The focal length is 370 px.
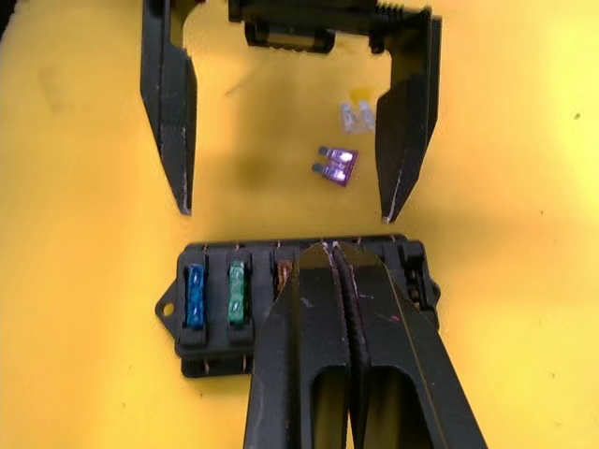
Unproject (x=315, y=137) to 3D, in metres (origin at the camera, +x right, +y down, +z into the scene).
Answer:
(0.009, -0.042, 0.181)

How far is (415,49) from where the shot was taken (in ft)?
0.44

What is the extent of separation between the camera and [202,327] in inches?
4.65

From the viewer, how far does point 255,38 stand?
0.484ft

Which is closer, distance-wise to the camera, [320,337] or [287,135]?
[320,337]

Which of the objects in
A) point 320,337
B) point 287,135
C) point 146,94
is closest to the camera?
point 320,337

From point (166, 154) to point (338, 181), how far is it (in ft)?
0.26

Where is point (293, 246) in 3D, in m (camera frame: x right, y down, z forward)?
(-0.001, 0.009, 0.135)

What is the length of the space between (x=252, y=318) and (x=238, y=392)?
0.125ft

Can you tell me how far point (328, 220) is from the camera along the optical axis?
0.17 m

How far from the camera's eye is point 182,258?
0.415 ft

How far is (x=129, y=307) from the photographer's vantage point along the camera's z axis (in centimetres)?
14.5

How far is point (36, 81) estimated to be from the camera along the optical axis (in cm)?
17.6

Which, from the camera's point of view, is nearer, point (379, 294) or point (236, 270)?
point (379, 294)

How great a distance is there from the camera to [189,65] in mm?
120

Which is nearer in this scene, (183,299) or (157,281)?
(183,299)

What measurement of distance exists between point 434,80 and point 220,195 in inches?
3.92

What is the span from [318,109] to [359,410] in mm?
153

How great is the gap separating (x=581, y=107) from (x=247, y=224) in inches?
7.68

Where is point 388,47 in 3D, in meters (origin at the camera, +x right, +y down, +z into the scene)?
(0.038, -0.073, 0.149)

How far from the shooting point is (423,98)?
0.13 meters

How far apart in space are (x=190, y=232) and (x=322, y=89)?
100 millimetres

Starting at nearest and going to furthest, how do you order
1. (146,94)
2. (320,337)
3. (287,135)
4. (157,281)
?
(320,337) < (146,94) < (157,281) < (287,135)
